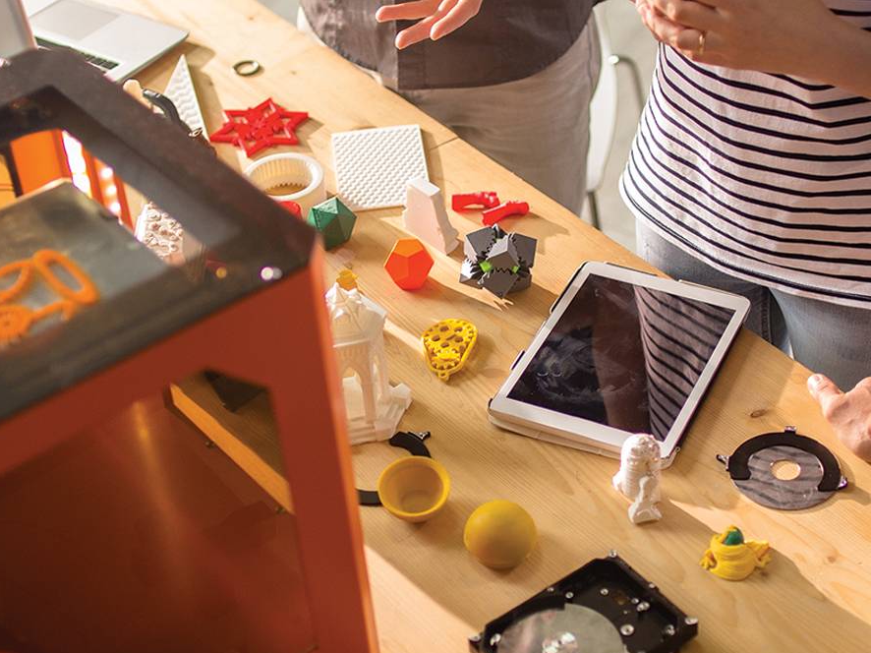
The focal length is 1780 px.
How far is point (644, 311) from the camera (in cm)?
152.8
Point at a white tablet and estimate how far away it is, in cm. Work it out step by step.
Position in the image: (618, 361)
Opposite edges: (493, 421), (747, 299)
Span in pixels = √((747 - 493)² + (421 - 299)²) = 282 px
Actual span ≈ 23.5 cm
Depth = focal length × actual span / span in pixels = 1780 × 23.5 / 282 = 148.3 cm
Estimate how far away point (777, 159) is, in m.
1.572
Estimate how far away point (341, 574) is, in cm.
116.3
